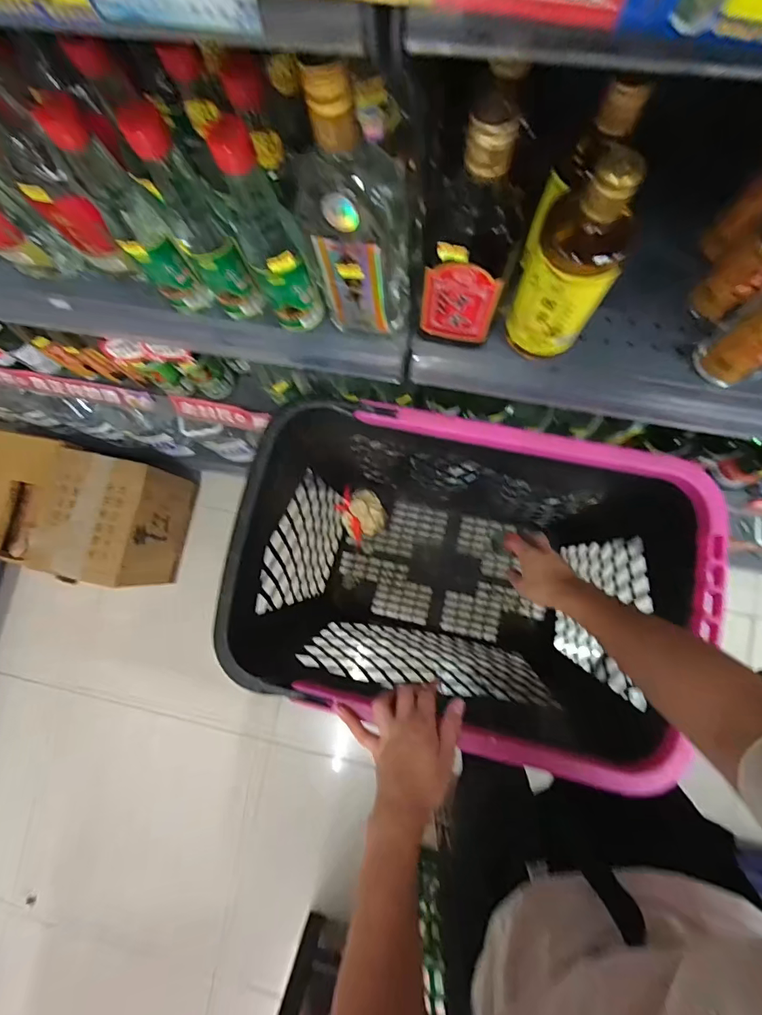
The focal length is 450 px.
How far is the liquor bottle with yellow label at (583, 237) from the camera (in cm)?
37.5
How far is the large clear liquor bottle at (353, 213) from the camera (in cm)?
36.5
